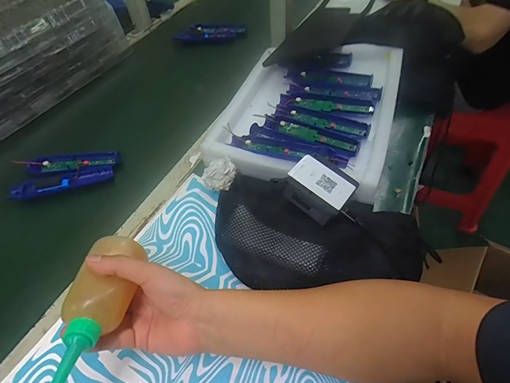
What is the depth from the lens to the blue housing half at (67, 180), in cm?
55.1
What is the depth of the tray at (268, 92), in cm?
57.2
